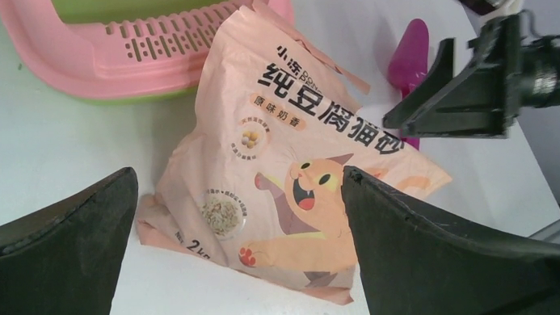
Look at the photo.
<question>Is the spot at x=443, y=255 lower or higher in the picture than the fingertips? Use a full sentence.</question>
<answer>In the picture, the spot at x=443, y=255 appears lower than the fingertips.</answer>
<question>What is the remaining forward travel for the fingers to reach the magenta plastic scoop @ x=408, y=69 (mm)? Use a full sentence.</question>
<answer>The magenta plastic scoop @ x=408, y=69 lies ahead of the gripper tips, along the gripper axis, by 313 millimetres.</answer>
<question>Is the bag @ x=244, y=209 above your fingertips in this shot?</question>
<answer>No.</answer>
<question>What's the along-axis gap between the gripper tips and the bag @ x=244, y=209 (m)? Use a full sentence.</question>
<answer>The gripper's remaining advance to be level with the bag @ x=244, y=209 is 0.062 metres.</answer>
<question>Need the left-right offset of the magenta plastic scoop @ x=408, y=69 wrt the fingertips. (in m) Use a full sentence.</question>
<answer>The sideways correction needed to align the end effector with the magenta plastic scoop @ x=408, y=69 is 0.247 metres right.</answer>
